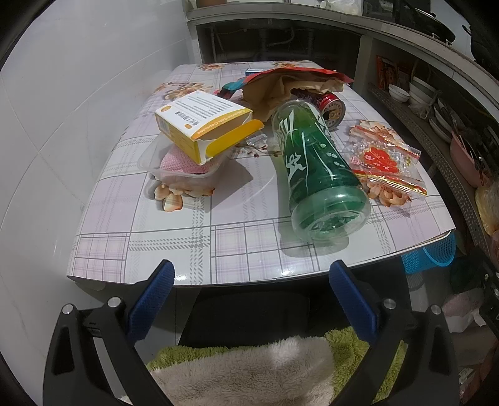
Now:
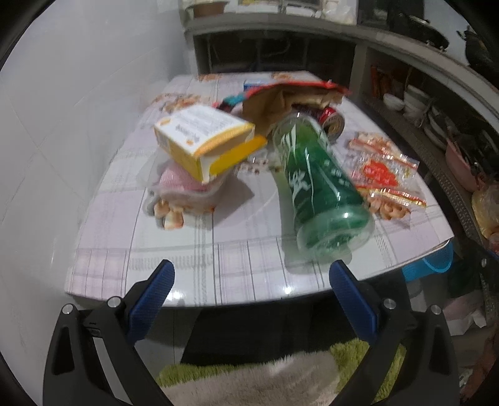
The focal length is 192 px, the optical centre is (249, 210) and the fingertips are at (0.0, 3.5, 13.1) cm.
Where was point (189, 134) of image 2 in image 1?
[188, 119]
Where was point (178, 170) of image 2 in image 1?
[178, 154]
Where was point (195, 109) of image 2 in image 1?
[195, 95]
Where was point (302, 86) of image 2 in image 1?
[301, 71]
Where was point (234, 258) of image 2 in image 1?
[230, 239]
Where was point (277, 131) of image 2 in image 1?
[276, 115]
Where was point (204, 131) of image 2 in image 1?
[202, 115]
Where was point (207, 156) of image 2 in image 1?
[204, 138]
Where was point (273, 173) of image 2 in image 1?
[272, 158]
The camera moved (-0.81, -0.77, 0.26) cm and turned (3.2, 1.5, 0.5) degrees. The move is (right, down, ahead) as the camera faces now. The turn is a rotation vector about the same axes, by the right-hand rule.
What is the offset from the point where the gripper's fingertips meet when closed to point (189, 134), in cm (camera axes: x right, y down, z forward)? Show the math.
Same point in image 1: (188, 119)
Lens distortion: too large to triangulate
Depth by eye: about 17.8 cm
Right of the camera: about -6.1 cm
Down from the camera: about -7.7 cm
Offset = (right, down, depth) - fingertips = (-6.1, -7.7, 17.8) - (0.0, 3.5, 13.1) = (-6.1, -11.2, 4.7) cm
Is that point where the fingertips would close? no
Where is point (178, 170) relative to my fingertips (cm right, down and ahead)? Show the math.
Same point in image 1: (178, 154)
Lens distortion: small
Corrected for the turn = (178, 154) rotated by (-3.2, -1.5, -0.5) degrees = (173, 166)
Shift in x = 173 - 178 = -5 px, too small to triangulate
Depth by eye: about 20.5 cm
Right of the camera: about -8.1 cm
Down from the camera: about -4.6 cm
Offset = (right, down, depth) - fingertips = (-8.1, -4.6, 20.5) - (0.0, 3.5, 13.1) = (-8.1, -8.1, 7.4) cm
Is that point where the fingertips would close? no
